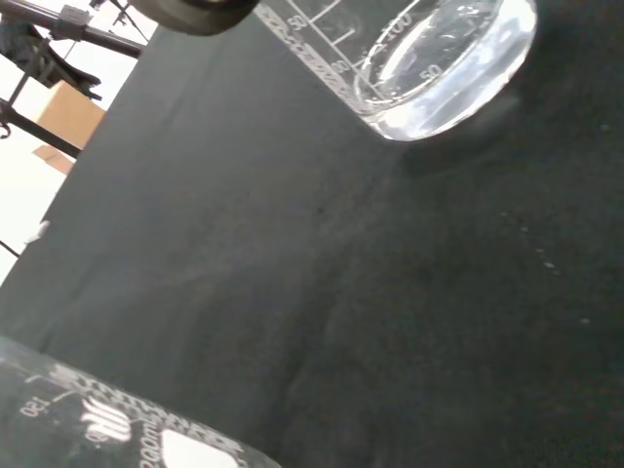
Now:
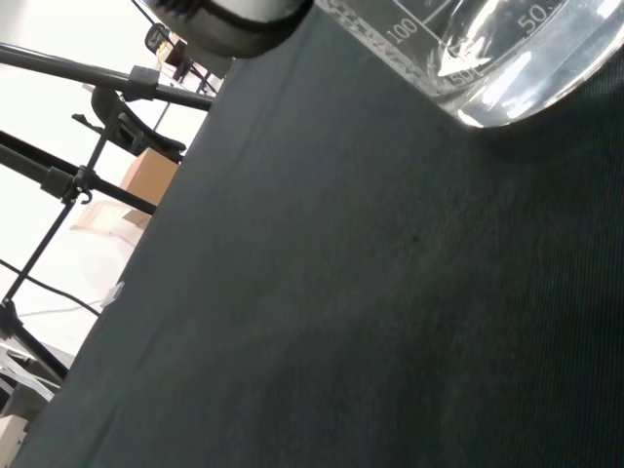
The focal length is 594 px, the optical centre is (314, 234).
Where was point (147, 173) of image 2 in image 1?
[62, 108]
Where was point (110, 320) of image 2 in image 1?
[35, 257]
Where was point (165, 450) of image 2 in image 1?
[109, 373]
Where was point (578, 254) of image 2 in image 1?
[440, 241]
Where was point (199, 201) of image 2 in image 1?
[134, 153]
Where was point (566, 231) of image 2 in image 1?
[435, 224]
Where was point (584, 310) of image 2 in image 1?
[438, 278]
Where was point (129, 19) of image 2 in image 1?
out of view
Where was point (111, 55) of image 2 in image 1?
out of view
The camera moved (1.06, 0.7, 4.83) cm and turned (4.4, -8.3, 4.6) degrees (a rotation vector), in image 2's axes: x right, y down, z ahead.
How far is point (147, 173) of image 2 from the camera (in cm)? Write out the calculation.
Match in image 1: (62, 108)
Lens distortion: small
Corrected for the turn = (62, 108) rotated by (-4.4, 8.3, -4.6) degrees = (154, 176)
Disparity in x = 154 − 147 = 7 px, too small to triangulate
Depth by eye ≈ 164.1 cm
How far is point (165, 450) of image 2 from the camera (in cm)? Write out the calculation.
Match in image 1: (109, 373)
Lens distortion: small
Corrected for the turn = (109, 373) rotated by (-4.4, 8.3, -4.6) degrees = (211, 428)
Disparity in x = 211 − 165 = 46 px
Pixels from centre = 211 − 314 = -103 px
Depth = (focal length × move right − pixels from centre × move ahead) ÷ disparity = (594 × 1.06 − (-103) × 4.83) ÷ 46 = (629.64 − (-497.49)) ÷ 46 = 1127.13 ÷ 46 = 24.5 cm
